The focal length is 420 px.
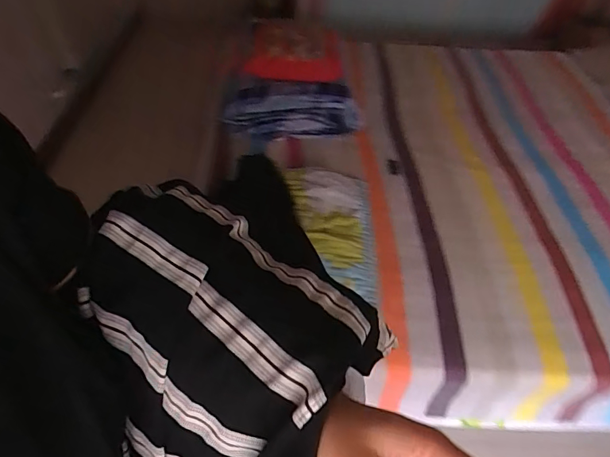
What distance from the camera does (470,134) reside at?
4.796 feet

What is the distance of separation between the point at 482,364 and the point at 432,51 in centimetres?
122.8

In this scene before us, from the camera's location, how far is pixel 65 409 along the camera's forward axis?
8.78 inches

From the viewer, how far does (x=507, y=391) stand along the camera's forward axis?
100.7cm

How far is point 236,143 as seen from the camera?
1.361 metres

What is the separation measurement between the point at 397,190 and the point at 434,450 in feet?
3.958

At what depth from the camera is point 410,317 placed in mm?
1086

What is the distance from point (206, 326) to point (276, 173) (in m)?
1.013

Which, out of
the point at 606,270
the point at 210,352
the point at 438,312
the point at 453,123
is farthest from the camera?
the point at 453,123

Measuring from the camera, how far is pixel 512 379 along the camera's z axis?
1.012 m

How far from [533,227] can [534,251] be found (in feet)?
0.275

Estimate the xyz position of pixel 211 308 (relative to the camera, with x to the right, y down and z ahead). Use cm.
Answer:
(-6.6, 5.5, 29.1)

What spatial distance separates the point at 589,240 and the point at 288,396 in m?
1.315

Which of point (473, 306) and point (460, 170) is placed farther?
point (460, 170)

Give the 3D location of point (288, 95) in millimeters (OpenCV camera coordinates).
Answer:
(-53, -428, 1342)

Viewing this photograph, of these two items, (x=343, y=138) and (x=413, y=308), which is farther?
(x=343, y=138)

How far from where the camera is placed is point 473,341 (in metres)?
1.073

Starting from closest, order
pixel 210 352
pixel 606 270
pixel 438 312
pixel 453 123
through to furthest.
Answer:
1. pixel 210 352
2. pixel 438 312
3. pixel 606 270
4. pixel 453 123

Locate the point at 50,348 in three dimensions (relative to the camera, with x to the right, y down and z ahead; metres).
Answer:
(-0.137, 0.064, 0.224)

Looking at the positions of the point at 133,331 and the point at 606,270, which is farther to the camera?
the point at 606,270

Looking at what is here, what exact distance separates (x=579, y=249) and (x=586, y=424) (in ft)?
1.640

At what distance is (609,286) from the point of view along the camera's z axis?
46.72 inches

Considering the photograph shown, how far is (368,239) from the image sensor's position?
1176 millimetres
